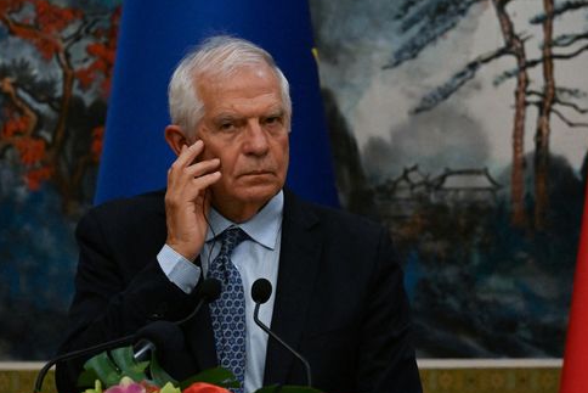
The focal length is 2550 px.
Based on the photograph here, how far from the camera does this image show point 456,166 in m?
9.07

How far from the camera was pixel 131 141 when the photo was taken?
7580 millimetres

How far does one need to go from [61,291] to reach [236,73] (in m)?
4.17

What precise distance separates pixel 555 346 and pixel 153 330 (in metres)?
5.03

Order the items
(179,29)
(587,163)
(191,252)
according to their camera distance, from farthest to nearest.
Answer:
1. (587,163)
2. (179,29)
3. (191,252)

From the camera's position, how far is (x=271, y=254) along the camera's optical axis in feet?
17.9

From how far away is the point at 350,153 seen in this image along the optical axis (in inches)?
358

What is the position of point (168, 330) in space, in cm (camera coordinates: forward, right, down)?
(420, -21, 22)

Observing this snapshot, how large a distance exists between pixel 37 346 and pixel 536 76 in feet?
6.68

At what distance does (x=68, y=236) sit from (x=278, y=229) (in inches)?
148

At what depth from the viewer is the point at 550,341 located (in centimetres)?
909

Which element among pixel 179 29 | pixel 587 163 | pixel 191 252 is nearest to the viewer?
pixel 191 252

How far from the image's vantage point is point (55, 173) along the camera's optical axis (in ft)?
30.0

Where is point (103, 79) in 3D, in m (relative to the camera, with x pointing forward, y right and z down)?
(9.13, -0.68, -0.42)

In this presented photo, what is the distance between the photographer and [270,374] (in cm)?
505

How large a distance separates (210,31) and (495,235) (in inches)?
75.6

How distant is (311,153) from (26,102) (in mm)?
1731

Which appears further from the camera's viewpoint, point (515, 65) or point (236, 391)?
point (515, 65)

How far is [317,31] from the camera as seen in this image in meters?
9.07

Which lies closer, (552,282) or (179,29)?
(179,29)

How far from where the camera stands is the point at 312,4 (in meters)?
9.07

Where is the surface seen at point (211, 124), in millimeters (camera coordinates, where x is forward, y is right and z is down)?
(5161, -166, -145)

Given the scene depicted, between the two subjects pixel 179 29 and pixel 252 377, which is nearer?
pixel 252 377
